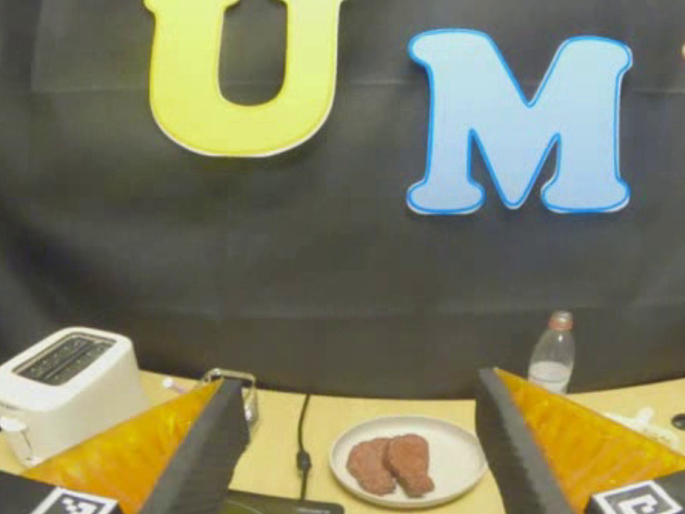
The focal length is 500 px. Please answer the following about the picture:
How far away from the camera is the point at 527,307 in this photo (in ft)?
2.519

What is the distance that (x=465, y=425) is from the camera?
721mm

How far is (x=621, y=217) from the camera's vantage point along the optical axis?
0.705 meters

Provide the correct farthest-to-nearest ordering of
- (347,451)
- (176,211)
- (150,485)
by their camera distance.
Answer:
1. (176,211)
2. (347,451)
3. (150,485)

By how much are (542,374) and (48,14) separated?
104.9cm

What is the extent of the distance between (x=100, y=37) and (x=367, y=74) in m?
0.458

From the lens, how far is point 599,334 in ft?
2.519

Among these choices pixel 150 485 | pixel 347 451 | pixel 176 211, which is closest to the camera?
pixel 150 485

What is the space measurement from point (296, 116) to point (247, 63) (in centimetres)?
12.3

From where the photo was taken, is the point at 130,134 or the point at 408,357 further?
the point at 408,357

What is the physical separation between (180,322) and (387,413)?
0.388 m

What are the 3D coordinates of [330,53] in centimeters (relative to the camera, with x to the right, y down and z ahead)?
(-1.9, -33.6, 66.1)

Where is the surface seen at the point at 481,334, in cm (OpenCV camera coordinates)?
(22.7, 15.3, 79.1)

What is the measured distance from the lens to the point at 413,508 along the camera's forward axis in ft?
1.788

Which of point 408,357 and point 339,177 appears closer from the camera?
point 339,177

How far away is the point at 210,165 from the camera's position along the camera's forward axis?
72.9cm

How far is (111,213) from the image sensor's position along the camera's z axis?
2.525 ft

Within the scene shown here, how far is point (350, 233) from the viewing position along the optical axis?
0.751 meters

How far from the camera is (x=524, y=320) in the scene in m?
0.776

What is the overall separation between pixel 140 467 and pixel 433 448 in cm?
64.6

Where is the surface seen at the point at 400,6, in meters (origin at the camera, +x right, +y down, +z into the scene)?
(0.088, -0.416, 0.636)

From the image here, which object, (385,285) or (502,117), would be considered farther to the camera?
(385,285)

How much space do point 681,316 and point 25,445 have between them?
1.041 metres
